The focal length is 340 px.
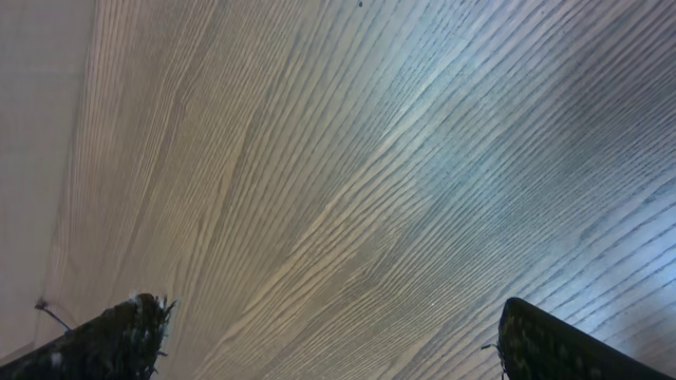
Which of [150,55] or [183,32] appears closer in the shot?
[183,32]

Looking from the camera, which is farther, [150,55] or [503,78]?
[150,55]

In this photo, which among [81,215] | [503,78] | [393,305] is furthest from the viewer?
[81,215]

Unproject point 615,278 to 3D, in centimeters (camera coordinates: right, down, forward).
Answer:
(21.3, 6.8, 25.8)

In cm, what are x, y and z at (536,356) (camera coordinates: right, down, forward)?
(4.8, 4.0, 8.1)

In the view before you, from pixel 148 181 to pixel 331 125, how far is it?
29.6 centimetres

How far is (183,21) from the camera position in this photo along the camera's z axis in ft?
1.193

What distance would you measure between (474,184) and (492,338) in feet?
0.495

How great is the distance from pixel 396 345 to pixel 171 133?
36.3 centimetres

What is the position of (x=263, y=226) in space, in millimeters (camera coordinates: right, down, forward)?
(-83, 44, 401)

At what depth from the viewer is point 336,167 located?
335 mm

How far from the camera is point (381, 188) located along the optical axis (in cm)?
32.1

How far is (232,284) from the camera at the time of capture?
45.7 centimetres

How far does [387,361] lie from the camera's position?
381 mm

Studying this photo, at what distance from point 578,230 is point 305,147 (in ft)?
0.796

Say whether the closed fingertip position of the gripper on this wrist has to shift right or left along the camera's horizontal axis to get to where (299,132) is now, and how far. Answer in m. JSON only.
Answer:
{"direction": "left", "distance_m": 0.035}

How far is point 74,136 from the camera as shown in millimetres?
517

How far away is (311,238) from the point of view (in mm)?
376

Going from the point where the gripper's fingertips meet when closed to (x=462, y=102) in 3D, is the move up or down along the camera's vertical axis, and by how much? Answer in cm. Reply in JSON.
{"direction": "up", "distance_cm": 10.2}

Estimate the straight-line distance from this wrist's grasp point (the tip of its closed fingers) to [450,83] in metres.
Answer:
0.229

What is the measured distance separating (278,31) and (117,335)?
304 mm

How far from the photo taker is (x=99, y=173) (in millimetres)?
517

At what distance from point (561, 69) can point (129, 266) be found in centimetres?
62.8

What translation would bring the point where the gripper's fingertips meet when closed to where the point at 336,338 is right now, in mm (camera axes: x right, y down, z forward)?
(2, 142, 309)

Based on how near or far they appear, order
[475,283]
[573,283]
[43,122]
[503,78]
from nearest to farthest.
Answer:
1. [503,78]
2. [573,283]
3. [475,283]
4. [43,122]

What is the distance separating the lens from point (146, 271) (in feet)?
1.774

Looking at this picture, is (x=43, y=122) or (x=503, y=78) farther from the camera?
(x=43, y=122)
